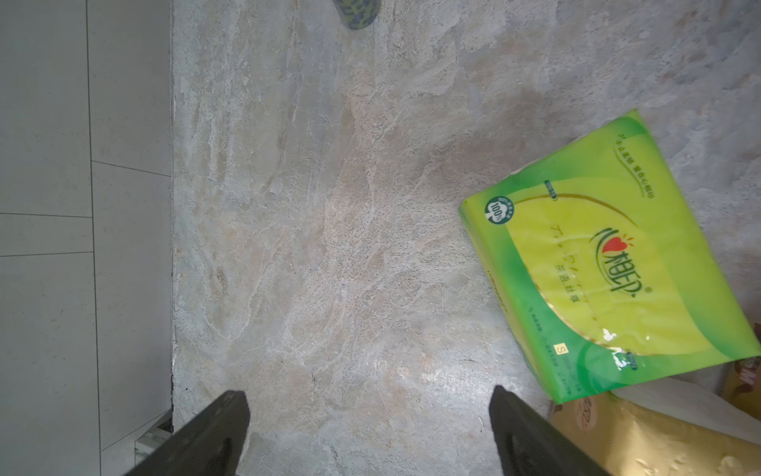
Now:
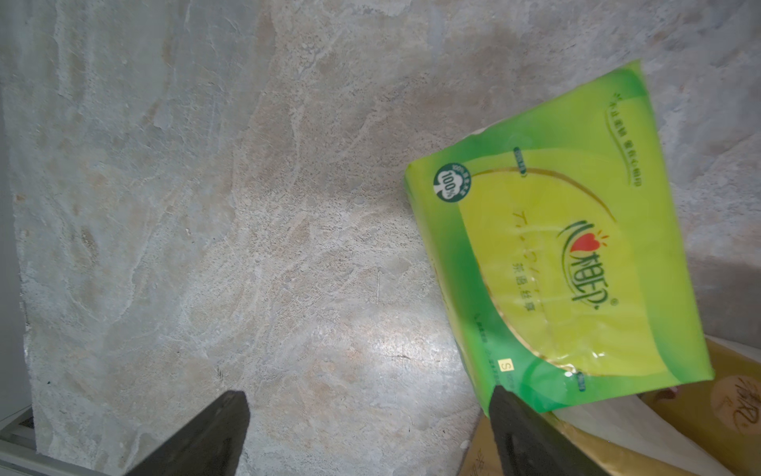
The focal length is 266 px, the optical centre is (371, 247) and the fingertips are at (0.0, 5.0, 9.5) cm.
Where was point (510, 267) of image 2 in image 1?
[553, 268]
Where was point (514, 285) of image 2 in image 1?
[558, 282]
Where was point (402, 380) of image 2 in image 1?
[471, 383]
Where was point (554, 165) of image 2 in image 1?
[578, 189]
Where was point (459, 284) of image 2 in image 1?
[512, 285]
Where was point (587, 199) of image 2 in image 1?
[610, 211]
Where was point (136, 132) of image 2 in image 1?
[258, 197]
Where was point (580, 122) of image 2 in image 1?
[595, 157]
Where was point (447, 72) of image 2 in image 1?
[486, 127]
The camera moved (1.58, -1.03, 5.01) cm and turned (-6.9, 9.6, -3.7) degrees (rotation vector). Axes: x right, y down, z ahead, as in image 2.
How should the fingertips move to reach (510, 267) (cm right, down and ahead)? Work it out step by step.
Match in image 1: (553, 268)
Lens distortion: small, but non-square pixels can throw off triangulation
Depth ~ 11.5 cm
Right of the camera = (x - centre x) * depth / focal length = (510 - 371) * 11.5 / 266 = 6.0 cm
Down from the camera = (y - centre y) * depth / focal length = (267 - 247) * 11.5 / 266 = 0.9 cm
Offset = (right, down, depth) - fingertips = (6.0, 0.9, 11.5) - (0.0, 5.0, 9.5) = (6.0, -4.1, 2.0) cm
Between the fingers? no
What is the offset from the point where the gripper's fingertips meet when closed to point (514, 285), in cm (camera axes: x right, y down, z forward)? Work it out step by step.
Match in image 1: (558, 282)
Lens distortion: small
Without the rotation = (558, 282) rotated by (6.9, -9.6, 3.7) degrees = (495, 257)
Disparity in y = 257 - 285 = -28 px
Pixels from centre = 257 - 247 = 10 px
Depth = (focal length * move down - pixels from centre * move ahead) / disparity = (266 * (-1.03) - 10 * 5.01) / (-28) = (-273.98 - 50.1) / (-28) = -324.08 / (-28) = 11.6 cm
Right of the camera ~ 6.2 cm
Down from the camera ~ 1.5 cm
Offset = (right, down, depth) - fingertips = (6.2, 1.5, 11.6) - (0.0, 5.0, 9.5) = (6.2, -3.5, 2.1) cm
Between the fingers? no
